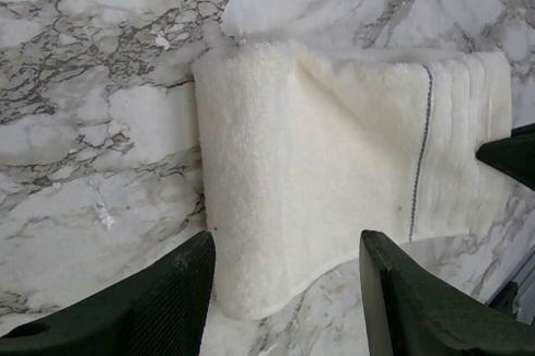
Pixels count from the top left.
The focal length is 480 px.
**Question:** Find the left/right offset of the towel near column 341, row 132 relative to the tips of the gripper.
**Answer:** Right: 1.1 inches

